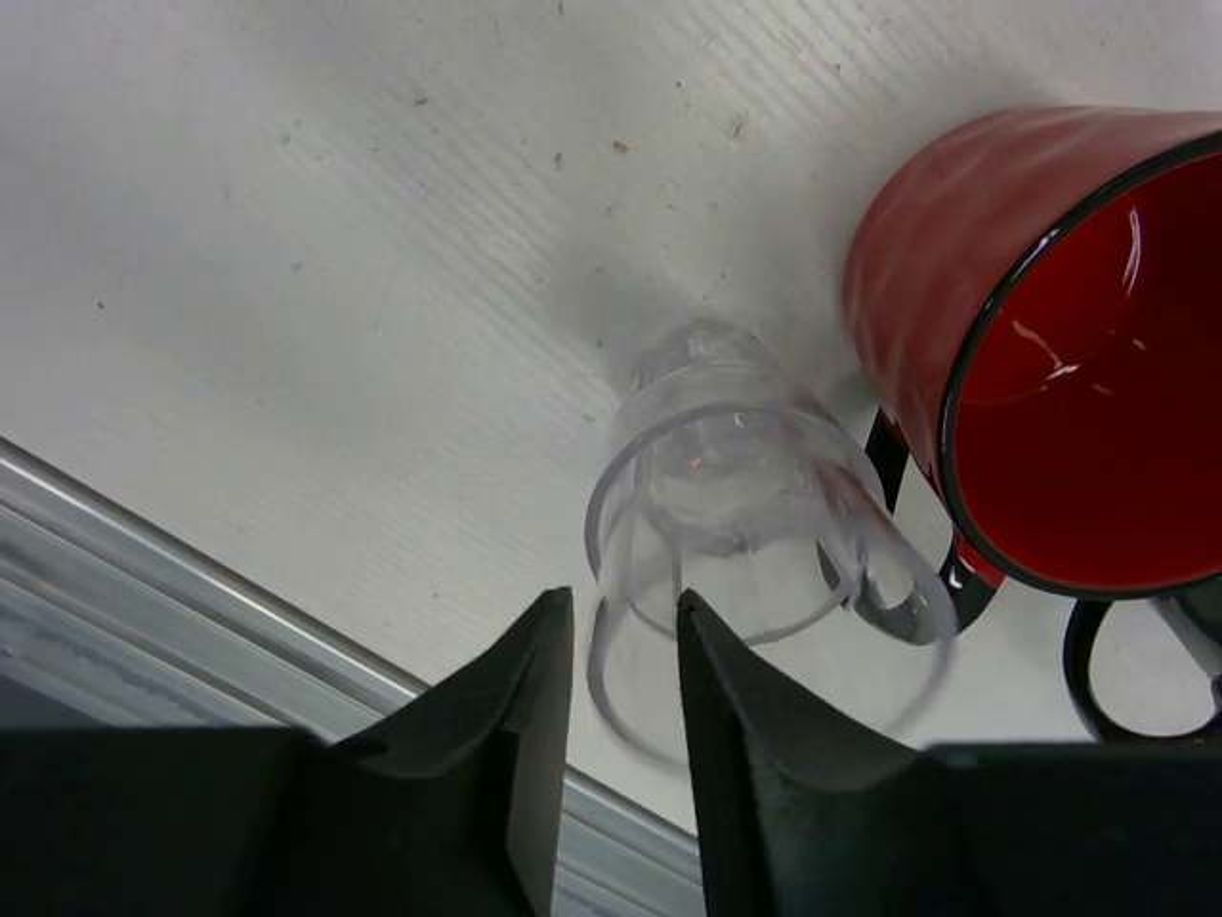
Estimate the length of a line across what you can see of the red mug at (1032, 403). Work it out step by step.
Real size ≈ 9.9 cm
Endpoints: (1032, 109), (1032, 583)
Size in pixels = 583 - 109 = 474 px
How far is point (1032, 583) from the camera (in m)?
0.149
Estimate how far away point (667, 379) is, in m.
0.204
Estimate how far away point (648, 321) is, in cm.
20.8
